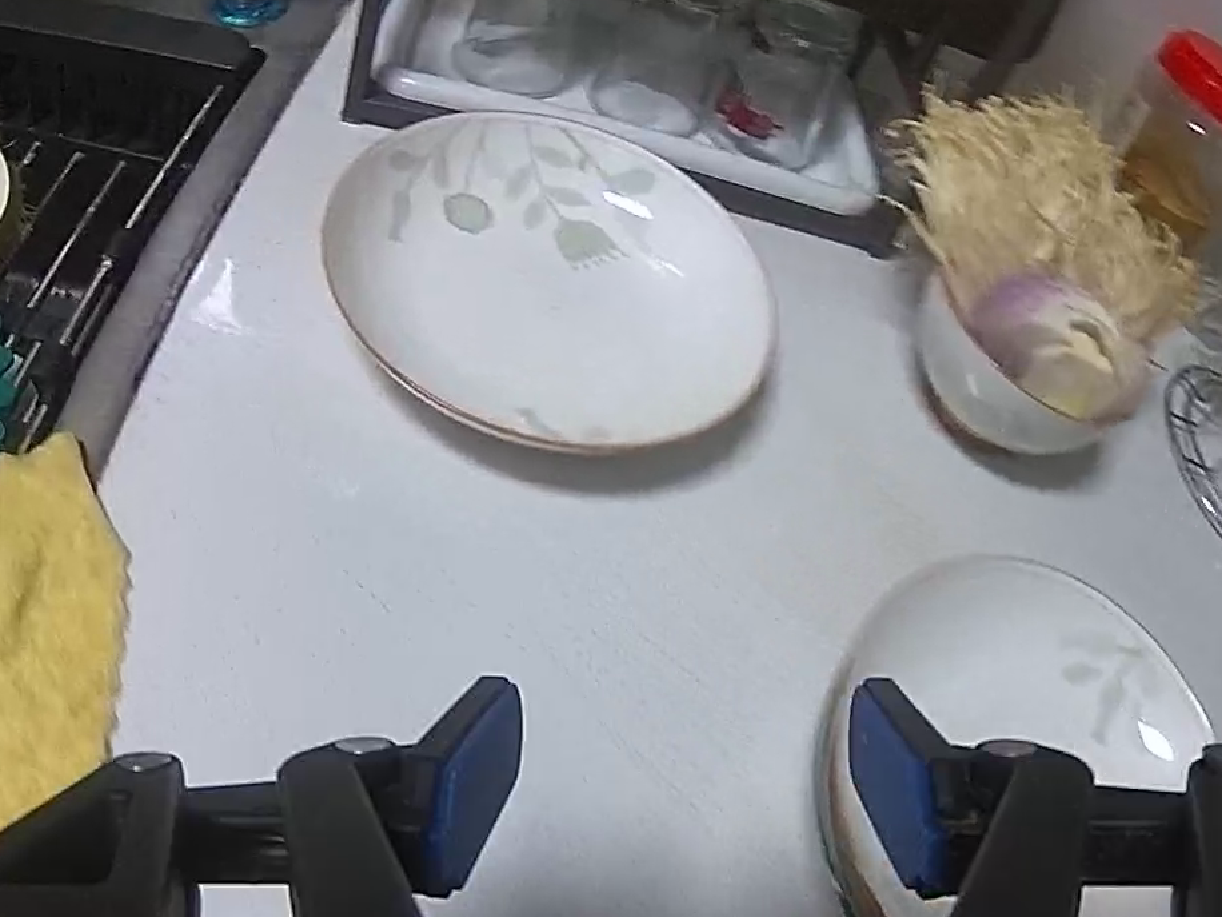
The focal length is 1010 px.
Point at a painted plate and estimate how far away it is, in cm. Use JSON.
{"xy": [997, 645], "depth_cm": 36.7}
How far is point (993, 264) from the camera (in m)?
0.412
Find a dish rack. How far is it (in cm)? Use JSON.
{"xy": [100, 103], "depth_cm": 44.6}
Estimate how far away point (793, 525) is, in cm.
39.7
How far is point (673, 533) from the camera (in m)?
0.372
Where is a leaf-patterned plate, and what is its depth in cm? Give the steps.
Position in the image: (559, 290)
Endpoints: (324, 226), (774, 341)
Span in pixels = sqrt((774 - 324)^2 + (341 - 226)^2) = 464 px
Physical span: about 18.2 cm
Distance = focal length * physical span / span in pixels = 1010 * 18.2 / 464 = 39.6 cm
